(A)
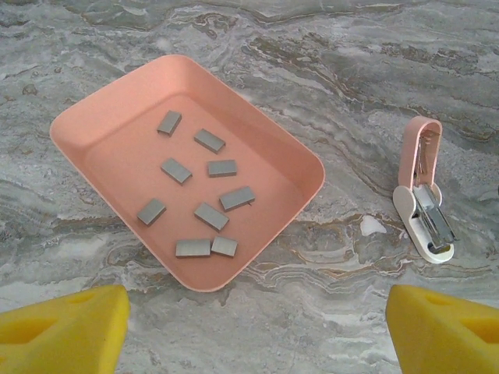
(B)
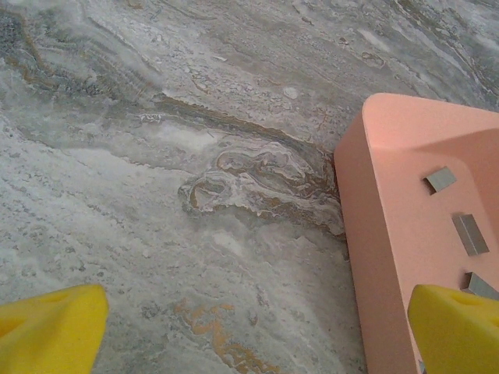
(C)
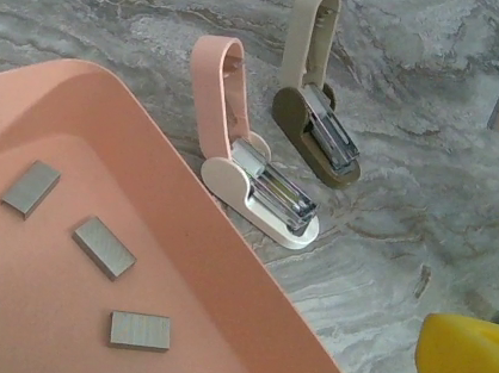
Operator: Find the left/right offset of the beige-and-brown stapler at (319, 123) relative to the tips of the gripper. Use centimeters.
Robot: 7.4 centimeters to the right
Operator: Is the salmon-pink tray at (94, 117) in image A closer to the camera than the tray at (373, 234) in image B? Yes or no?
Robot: no
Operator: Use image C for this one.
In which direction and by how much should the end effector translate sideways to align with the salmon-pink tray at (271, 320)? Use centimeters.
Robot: 3.1 centimeters to the right
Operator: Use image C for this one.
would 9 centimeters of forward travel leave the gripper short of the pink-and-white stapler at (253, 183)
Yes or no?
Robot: yes
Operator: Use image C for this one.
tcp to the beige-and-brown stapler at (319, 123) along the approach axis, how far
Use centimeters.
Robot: 18.1 centimeters
